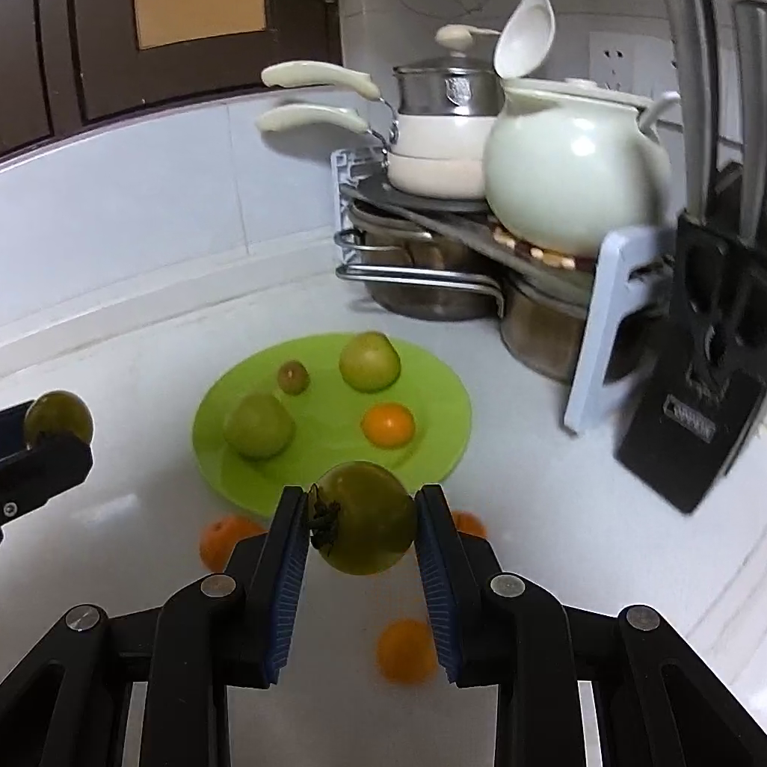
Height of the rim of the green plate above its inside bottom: 0.015 m
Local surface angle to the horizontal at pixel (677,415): 81 deg
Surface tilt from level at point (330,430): 1 deg
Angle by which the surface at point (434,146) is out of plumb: 17 deg
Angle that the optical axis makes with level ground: 37 deg
